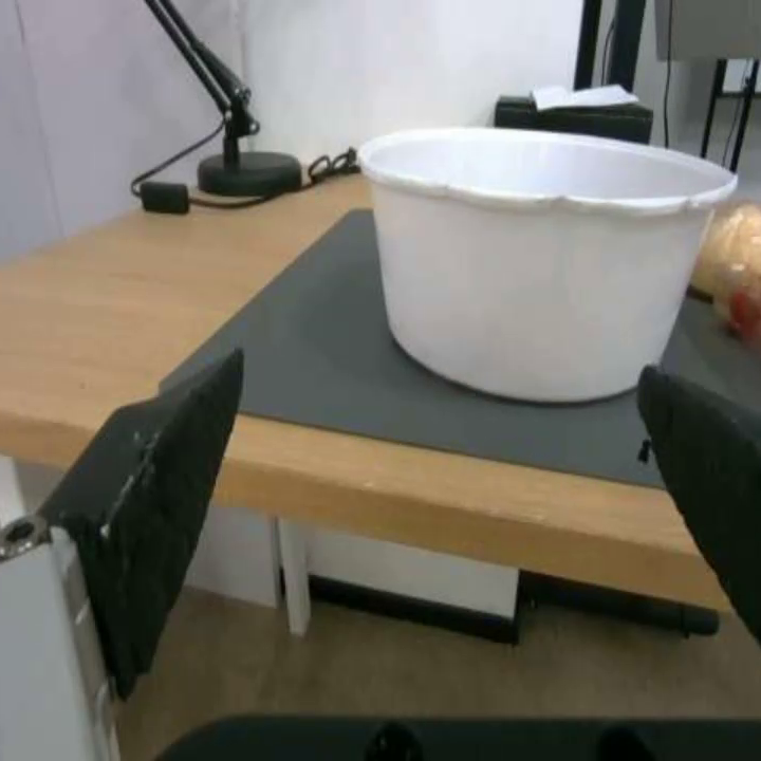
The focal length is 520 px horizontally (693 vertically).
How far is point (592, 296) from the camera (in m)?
0.266
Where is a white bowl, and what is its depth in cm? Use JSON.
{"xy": [538, 252], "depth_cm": 25.6}
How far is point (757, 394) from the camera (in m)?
0.309
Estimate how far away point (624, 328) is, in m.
0.281
